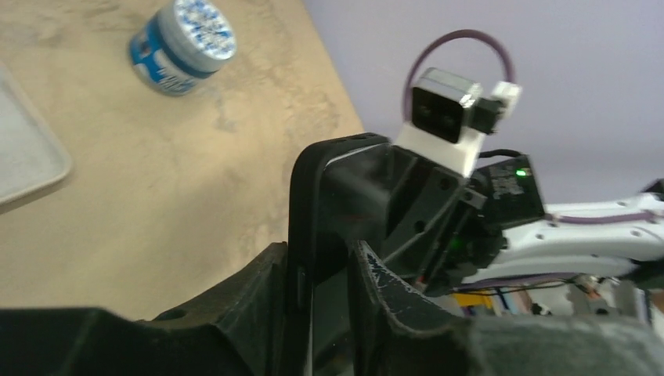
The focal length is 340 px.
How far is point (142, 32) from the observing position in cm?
28.4

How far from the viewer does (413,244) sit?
0.231m

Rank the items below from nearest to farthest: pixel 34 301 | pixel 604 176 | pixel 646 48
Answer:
1. pixel 34 301
2. pixel 646 48
3. pixel 604 176

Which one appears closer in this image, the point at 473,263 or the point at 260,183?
the point at 473,263

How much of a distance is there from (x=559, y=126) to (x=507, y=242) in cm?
36.5

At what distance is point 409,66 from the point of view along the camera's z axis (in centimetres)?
63.9

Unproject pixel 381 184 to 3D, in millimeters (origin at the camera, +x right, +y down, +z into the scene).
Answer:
(22, -3, 167)

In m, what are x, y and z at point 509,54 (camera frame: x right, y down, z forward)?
(0.296, -0.235, 0.574)

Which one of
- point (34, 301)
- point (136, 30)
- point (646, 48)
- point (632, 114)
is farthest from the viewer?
point (632, 114)

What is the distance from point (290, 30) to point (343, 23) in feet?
0.456

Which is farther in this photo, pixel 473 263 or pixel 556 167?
pixel 556 167

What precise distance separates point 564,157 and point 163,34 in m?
0.662

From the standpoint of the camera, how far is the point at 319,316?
0.131m

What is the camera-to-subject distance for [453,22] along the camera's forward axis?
0.581m

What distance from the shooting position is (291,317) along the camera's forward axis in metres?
0.125

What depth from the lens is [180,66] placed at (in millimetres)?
284

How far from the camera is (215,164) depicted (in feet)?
1.121

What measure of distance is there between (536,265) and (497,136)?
1.026 feet

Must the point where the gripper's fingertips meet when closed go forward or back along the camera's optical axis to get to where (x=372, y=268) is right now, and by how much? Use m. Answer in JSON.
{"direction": "back", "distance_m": 0.041}

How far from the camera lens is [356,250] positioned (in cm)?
12.5

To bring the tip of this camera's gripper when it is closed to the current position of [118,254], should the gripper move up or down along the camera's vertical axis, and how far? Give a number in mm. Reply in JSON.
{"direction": "down", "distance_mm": 21}

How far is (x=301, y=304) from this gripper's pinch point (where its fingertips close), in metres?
0.030

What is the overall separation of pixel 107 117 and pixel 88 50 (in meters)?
0.056

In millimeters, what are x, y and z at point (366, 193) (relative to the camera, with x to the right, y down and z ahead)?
(14, 1, 155)

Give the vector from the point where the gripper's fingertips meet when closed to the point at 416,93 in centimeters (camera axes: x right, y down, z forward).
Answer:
(6.2, -9.2, 8.3)

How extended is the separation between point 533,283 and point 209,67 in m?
0.742

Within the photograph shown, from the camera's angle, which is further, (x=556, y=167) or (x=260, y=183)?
(x=556, y=167)
